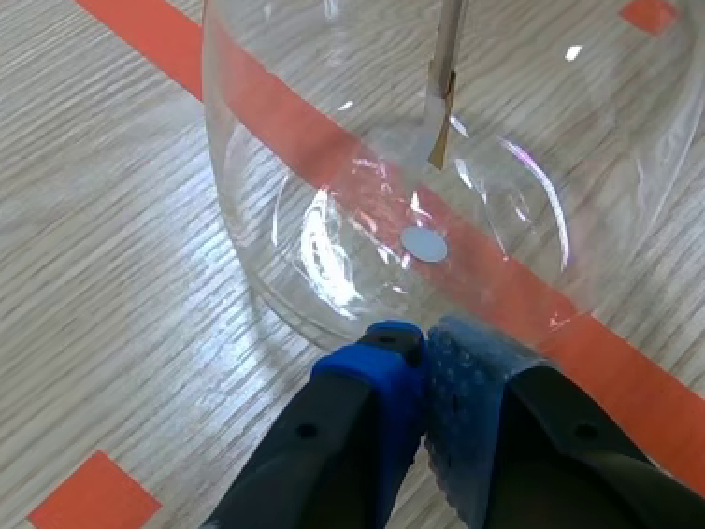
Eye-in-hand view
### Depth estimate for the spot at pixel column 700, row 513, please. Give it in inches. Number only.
2.8

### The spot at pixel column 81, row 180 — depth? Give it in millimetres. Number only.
200

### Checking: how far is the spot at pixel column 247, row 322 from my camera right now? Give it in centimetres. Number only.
17.5

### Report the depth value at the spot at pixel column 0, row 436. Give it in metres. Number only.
0.161

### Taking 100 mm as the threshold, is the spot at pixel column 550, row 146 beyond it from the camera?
yes

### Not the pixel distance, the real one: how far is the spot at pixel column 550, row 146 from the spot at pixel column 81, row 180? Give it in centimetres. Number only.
12.6

